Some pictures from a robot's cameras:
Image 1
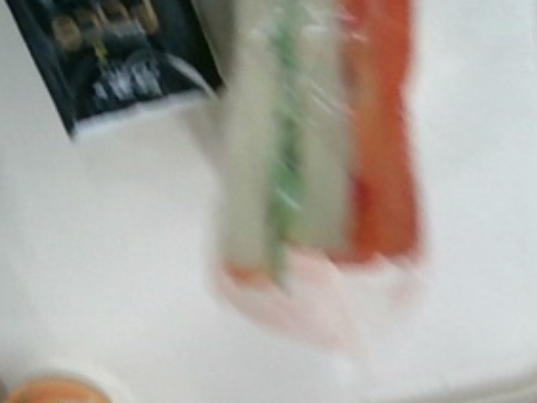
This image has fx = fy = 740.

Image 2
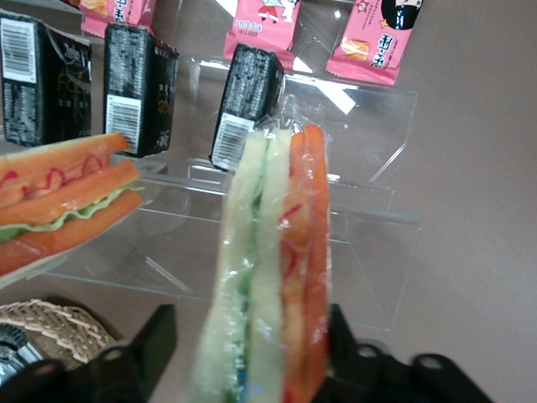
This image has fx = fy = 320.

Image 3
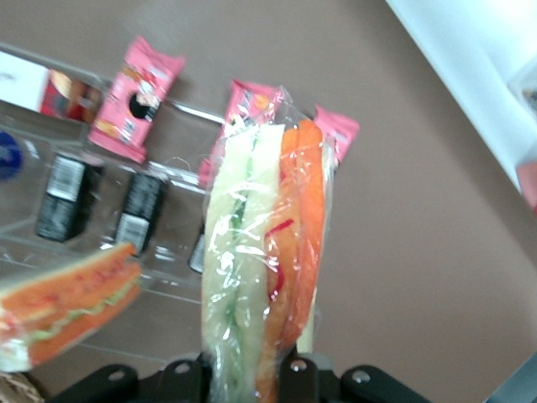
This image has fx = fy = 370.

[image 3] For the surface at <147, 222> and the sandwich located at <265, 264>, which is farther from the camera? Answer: surface at <147, 222>
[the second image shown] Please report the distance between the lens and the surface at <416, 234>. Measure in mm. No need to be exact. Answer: 347
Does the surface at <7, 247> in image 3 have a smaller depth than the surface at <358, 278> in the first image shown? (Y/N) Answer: N
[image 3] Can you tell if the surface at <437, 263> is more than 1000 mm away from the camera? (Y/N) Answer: N
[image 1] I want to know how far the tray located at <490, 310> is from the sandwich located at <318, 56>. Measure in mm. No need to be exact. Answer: 153
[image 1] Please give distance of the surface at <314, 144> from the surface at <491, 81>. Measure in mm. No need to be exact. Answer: 95
